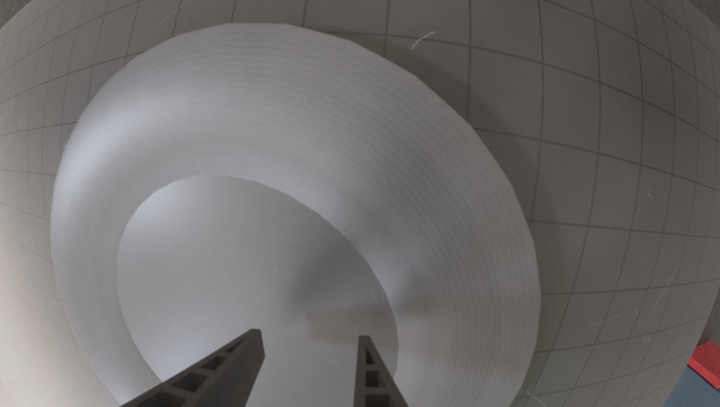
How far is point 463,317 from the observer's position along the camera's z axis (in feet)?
0.316

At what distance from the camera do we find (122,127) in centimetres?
9.3

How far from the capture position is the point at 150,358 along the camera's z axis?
0.396 feet

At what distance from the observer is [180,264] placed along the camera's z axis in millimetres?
108

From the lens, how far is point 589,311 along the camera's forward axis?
0.343ft

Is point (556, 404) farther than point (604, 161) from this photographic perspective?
Yes

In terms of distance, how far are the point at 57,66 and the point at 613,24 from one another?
1.016 feet

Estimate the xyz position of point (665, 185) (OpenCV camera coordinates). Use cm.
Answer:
(15.3, -0.9, 9.2)

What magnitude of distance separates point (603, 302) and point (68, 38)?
0.335 meters

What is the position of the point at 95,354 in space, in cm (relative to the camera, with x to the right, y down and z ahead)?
(-16.4, 9.3, 11.5)

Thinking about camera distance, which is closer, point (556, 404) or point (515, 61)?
point (515, 61)

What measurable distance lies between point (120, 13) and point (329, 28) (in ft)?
0.393

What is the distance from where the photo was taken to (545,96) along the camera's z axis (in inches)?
3.64

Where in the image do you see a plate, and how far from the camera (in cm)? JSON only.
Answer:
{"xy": [290, 225], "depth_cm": 10.2}

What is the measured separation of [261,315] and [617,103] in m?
0.176

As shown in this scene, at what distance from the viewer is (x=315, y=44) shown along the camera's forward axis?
8.1 centimetres

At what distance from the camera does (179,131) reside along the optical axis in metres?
0.094
